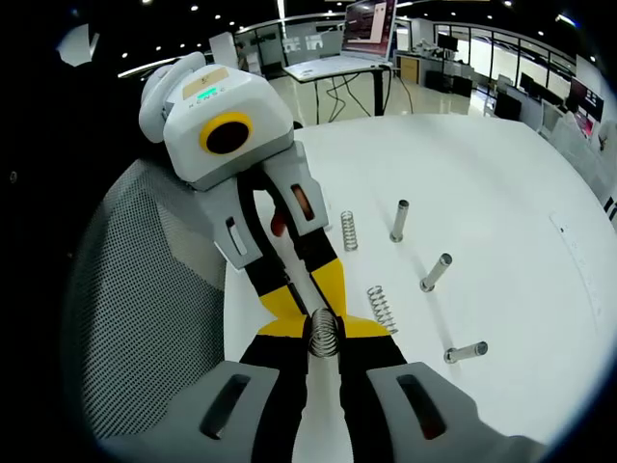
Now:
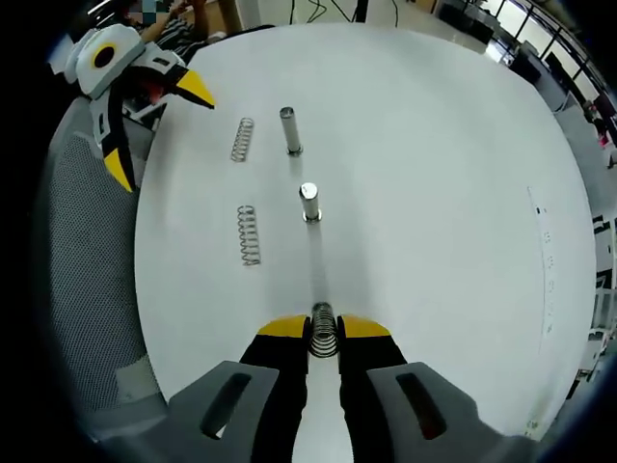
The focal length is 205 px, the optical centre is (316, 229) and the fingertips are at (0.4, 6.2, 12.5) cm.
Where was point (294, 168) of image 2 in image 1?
[400, 251]
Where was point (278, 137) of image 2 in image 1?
[377, 225]
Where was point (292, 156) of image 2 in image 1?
[395, 241]
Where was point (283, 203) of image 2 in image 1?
[401, 279]
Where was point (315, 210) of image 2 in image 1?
[435, 278]
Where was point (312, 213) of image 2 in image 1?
[430, 282]
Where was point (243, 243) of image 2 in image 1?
[380, 319]
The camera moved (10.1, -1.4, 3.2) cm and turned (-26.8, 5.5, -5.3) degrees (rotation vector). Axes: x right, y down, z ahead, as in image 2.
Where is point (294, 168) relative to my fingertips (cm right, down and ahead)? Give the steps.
Match in image 1: (400, 251)
Lens distortion: too large to triangulate
Estimated depth ≈ 19.0 cm
Right of the camera ≈ -2.1 cm
Down from the camera ≈ -5.9 cm
Offset = (right, down, depth) - fingertips = (-2.1, -5.9, 19.0) - (0.4, 6.2, 12.5) = (-2.5, -12.1, 6.5) cm
Between the fingers? no
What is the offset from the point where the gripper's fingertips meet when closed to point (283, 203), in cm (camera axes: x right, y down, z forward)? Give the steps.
Match in image 1: (401, 279)
Lens distortion: too large to triangulate
Estimated depth ≈ 18.2 cm
Right of the camera = (x - centre x) * depth / focal length = (283 - 316) * 18.2 / 205 = -2.9 cm
Down from the camera = (y - centre y) * depth / focal length = (203 - 229) * 18.2 / 205 = -2.3 cm
Offset = (right, down, depth) - fingertips = (-2.9, -2.3, 18.2) - (0.4, 6.2, 12.5) = (-3.3, -8.5, 5.7) cm
Between the fingers? no
